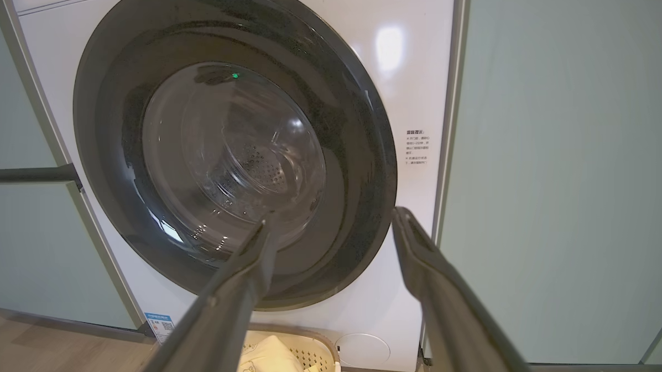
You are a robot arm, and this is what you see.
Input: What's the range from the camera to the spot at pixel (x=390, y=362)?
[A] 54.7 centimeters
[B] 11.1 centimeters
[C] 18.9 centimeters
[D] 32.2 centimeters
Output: A
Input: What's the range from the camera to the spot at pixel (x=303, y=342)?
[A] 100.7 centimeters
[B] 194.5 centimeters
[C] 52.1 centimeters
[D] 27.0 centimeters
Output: C
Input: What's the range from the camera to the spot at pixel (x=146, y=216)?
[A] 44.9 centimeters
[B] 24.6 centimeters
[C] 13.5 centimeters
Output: A
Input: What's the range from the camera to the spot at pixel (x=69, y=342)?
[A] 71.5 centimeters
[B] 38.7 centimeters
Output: A
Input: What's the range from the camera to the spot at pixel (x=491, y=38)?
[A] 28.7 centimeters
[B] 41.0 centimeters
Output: A
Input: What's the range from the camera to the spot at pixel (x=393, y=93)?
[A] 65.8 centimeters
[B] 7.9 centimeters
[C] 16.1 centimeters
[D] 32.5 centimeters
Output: D
